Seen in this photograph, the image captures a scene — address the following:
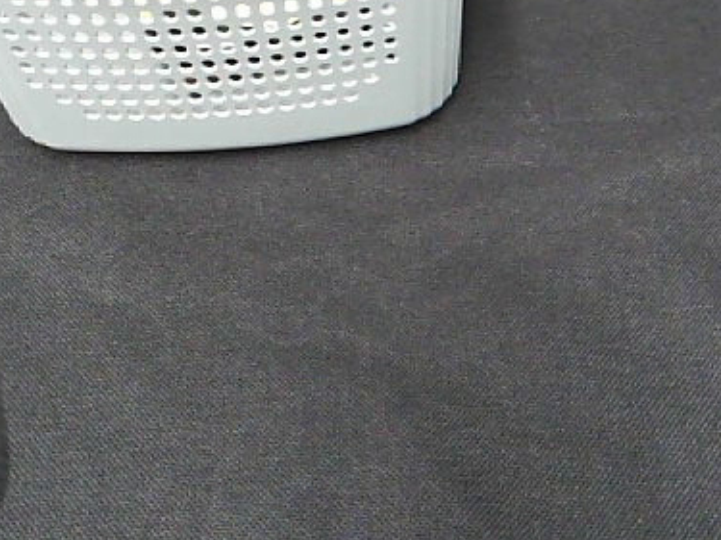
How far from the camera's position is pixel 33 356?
0.416 metres

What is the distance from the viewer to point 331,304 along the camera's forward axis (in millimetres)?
414

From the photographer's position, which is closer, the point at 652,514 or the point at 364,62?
the point at 652,514

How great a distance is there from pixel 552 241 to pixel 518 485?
0.112m

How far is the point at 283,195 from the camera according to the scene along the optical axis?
45.1 cm

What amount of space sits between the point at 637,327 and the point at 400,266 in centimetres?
10.3

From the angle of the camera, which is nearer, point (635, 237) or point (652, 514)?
point (652, 514)

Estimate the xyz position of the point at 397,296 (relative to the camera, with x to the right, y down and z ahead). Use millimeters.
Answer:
(16, 11, 414)

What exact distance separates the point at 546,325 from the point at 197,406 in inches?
5.78

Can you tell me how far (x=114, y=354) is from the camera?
412mm

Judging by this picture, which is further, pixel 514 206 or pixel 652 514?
pixel 514 206

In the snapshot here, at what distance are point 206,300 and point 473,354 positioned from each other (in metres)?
0.119

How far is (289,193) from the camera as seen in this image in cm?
45.2

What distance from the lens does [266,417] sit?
38.8 centimetres

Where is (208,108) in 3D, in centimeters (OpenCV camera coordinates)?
(-7.0, -7.5, 43.6)

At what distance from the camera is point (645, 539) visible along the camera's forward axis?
0.349 metres

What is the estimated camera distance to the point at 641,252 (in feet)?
1.356

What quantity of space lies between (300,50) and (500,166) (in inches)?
4.41

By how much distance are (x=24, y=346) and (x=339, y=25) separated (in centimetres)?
19.2

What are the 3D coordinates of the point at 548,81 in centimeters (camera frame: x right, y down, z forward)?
(9.6, -9.6, 47.5)

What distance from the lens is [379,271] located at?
421 millimetres
